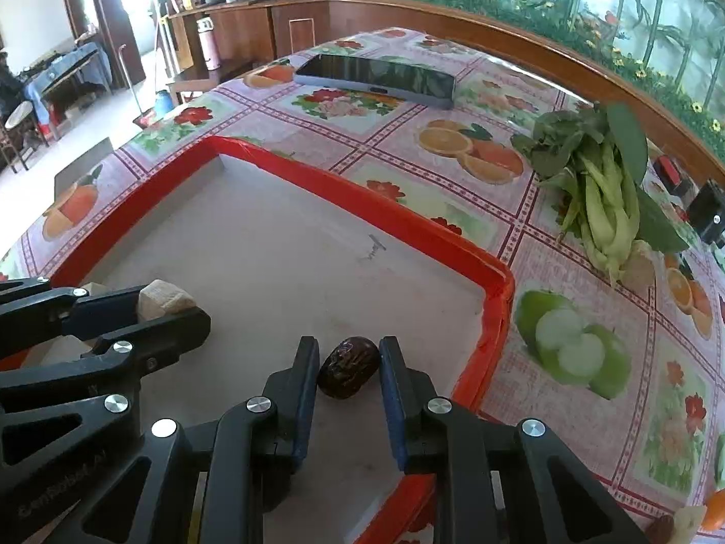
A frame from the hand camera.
[request] What is the maximum extent of the dark fruit at (354, 361) (m)? A rough figure will do.
[reply] 0.03
[request] Give the depth of the dark fruit at (354, 361) relative to the camera. In m, please. A rough figure will do.
[reply] 0.11
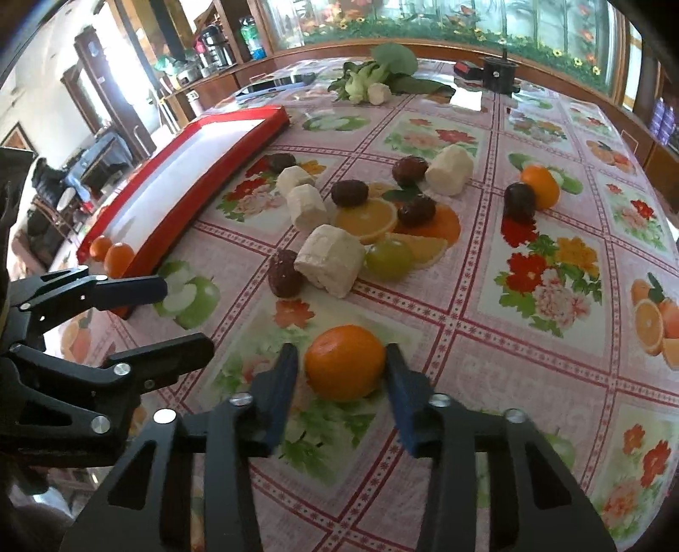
[request] Give the depth of the dark round fruit at (347, 192) relative to the camera. In m, please. A rough figure will do.
[reply] 0.18
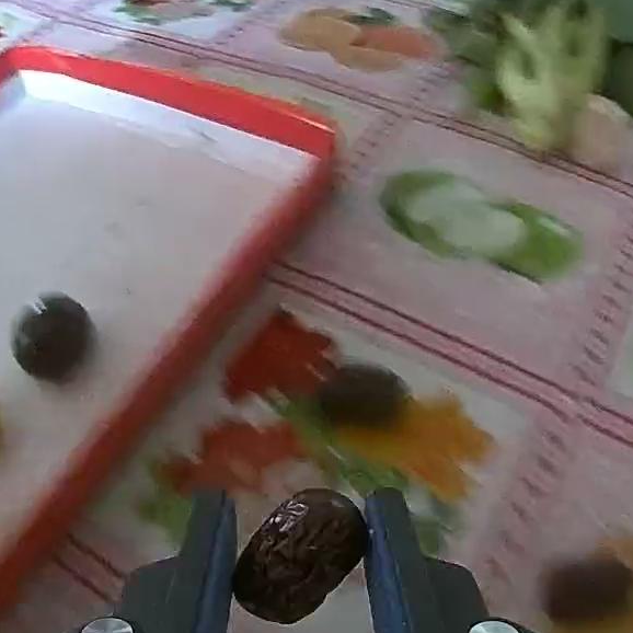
[request] Give the depth of the dark fruit at (311, 541) relative to the camera. In m, please. A rough figure will do.
[reply] 0.11
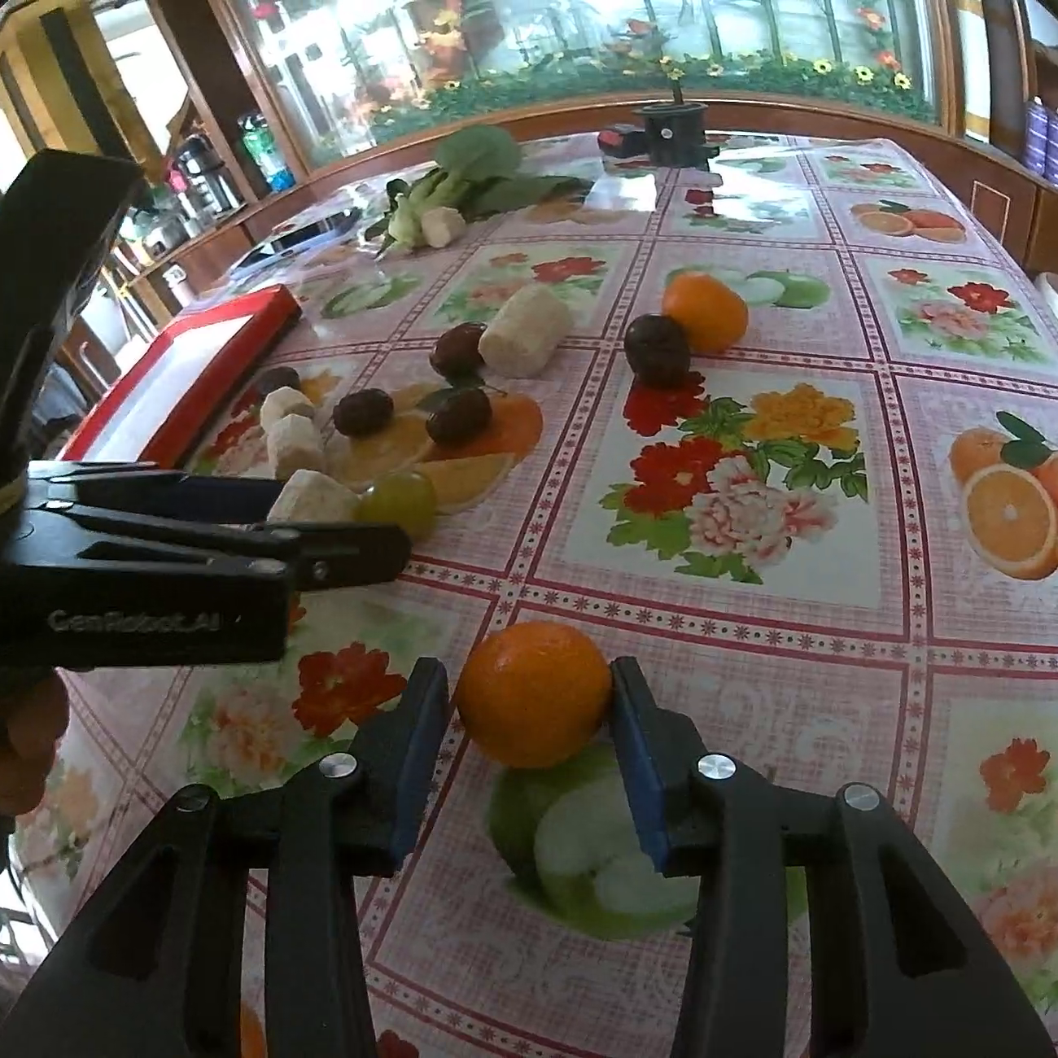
[request] Give the depth of the green grape relative to the camera. In m, please. A rough figure will do.
[reply] 0.16
